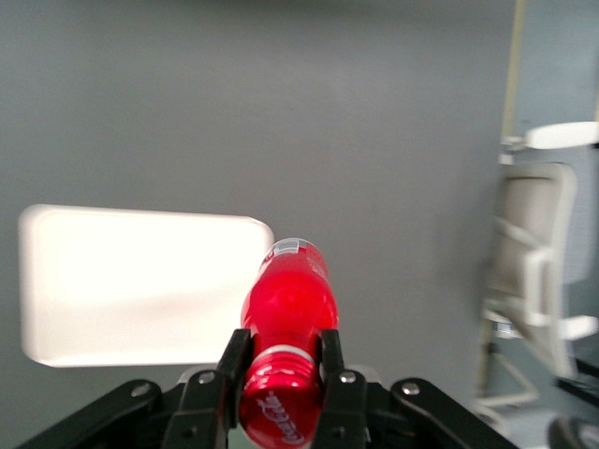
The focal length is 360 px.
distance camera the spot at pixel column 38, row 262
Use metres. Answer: 0.565 m
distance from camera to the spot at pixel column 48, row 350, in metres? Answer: 0.590 m
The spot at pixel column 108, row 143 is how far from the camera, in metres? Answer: 0.562 m
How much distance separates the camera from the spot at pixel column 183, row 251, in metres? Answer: 0.617 m
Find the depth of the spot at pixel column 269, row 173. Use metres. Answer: 0.629 m
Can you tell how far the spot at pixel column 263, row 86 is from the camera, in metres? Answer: 0.603 m
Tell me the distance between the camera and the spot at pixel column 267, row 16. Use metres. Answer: 0.586 m
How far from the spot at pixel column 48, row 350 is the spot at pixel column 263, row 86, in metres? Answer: 0.565 m
